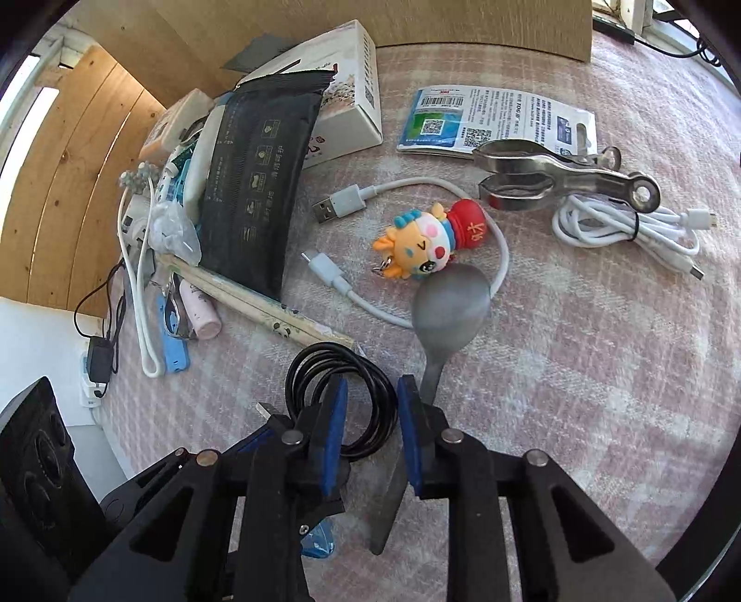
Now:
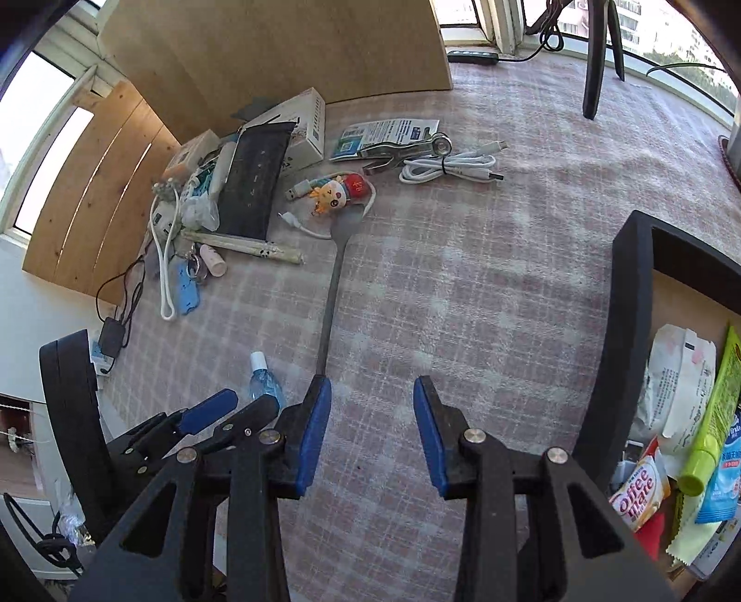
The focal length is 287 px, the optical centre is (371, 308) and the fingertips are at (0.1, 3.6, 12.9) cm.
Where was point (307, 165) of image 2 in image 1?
[352, 151]
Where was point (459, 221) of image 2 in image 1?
[636, 339]
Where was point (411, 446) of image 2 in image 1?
out of view
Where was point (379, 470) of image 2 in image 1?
out of view
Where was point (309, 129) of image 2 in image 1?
[359, 86]
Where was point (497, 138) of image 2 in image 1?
[676, 181]
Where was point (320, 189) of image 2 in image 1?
[399, 234]
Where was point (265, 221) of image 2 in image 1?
[278, 258]
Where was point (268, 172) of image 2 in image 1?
[280, 169]
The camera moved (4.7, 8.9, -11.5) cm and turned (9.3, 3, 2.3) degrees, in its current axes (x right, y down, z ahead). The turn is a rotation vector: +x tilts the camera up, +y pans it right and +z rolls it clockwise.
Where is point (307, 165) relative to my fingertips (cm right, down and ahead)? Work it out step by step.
In image 1: (352, 151)
Lens distortion: too large to triangulate
Estimated depth ~ 27.3 cm
Right of the camera ~ -6.9 cm
Down from the camera ~ -15.4 cm
From the fingertips = (right, down, depth) - fingertips = (-6.9, -15.4, 27.3) - (0.1, 3.6, 12.9) = (-7.0, -19.0, 14.4) cm
Between the fingers? no
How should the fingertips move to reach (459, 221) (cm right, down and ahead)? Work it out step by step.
In image 1: (636, 339)
Lens distortion: too large to triangulate
Estimated depth ~ 20.2 cm
Right of the camera ~ 6.6 cm
Down from the camera ~ -6.6 cm
From the fingertips = (right, down, depth) - fingertips = (6.6, -6.6, 20.2) - (0.1, 3.6, 12.9) = (6.5, -10.2, 7.3) cm
Between the fingers? no
